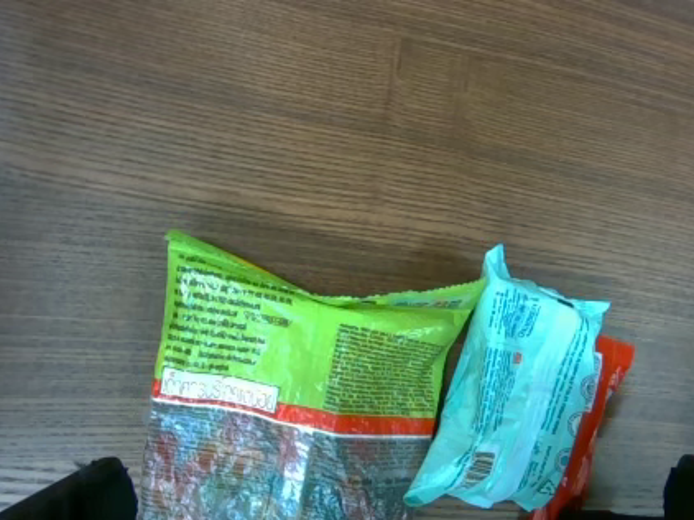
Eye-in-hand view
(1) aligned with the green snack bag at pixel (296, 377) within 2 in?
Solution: No.
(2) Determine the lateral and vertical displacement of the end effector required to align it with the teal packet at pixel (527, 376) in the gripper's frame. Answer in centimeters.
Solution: 6 to the right and 7 down
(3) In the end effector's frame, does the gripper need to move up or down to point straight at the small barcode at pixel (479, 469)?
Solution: down
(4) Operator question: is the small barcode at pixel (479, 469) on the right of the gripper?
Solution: Yes.
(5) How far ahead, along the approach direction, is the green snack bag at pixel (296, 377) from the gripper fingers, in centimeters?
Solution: 12
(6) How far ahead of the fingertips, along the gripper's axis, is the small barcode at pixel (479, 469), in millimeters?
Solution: 115
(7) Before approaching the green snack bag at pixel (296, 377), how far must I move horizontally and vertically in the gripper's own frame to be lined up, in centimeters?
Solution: 5 to the left and 6 down
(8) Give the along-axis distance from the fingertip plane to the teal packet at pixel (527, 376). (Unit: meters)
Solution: 0.14
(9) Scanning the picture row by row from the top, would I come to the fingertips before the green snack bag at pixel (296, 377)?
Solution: No.
